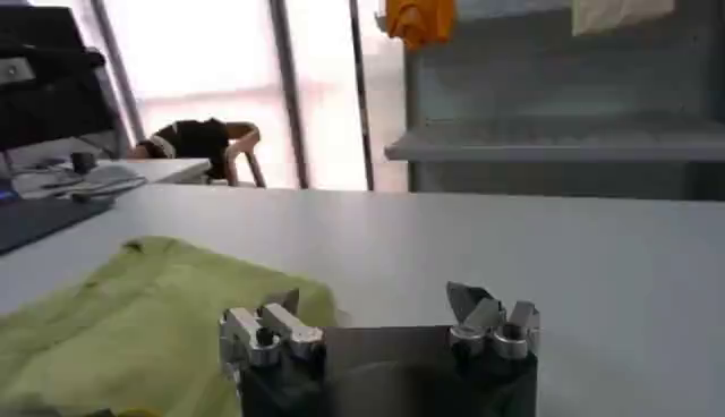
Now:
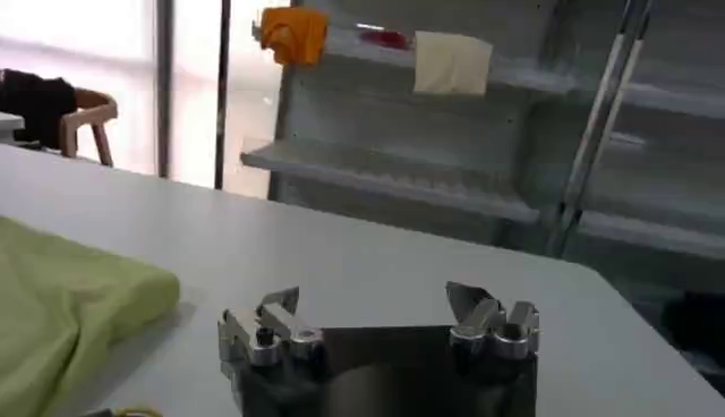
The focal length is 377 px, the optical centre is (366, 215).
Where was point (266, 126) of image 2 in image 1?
[397, 117]
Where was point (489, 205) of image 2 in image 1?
[697, 150]
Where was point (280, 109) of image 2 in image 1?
[408, 97]
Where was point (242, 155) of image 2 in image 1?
[386, 151]
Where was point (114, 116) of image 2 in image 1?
[259, 139]
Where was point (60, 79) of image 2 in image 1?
[212, 119]
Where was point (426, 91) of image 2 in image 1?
[590, 28]
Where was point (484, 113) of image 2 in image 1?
[657, 38]
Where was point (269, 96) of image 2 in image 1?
[391, 86]
